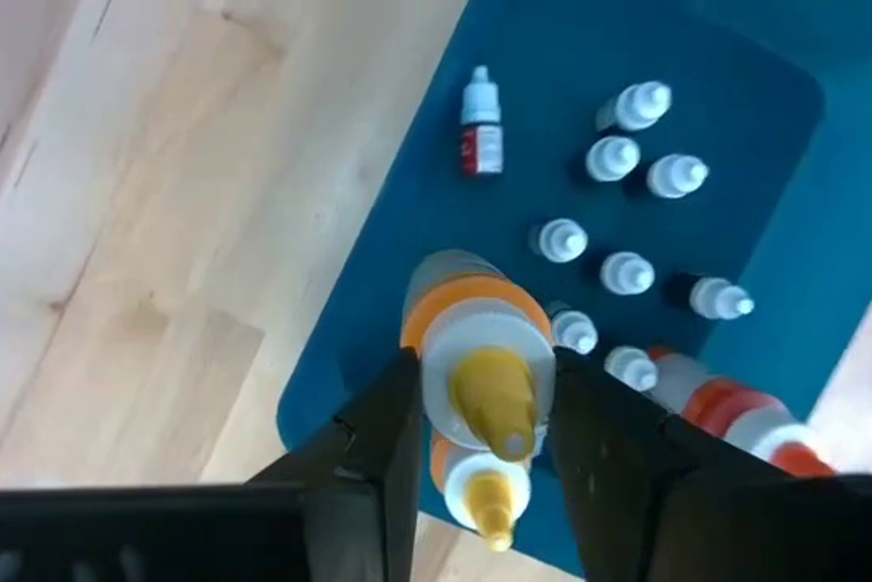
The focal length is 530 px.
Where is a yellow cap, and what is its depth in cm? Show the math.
Location: (491, 379)
Edge pixels: (454, 404), (535, 404)
Size in pixels = 535 − 454 = 81 px
Real size ≈ 1.5 cm
Depth = focal length × real size / size in pixels = 530 × 1.5 / 81 = 9.8 cm
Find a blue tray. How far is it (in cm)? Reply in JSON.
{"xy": [564, 55], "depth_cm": 24.1}
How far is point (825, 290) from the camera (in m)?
0.215
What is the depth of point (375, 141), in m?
0.243
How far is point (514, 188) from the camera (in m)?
0.246
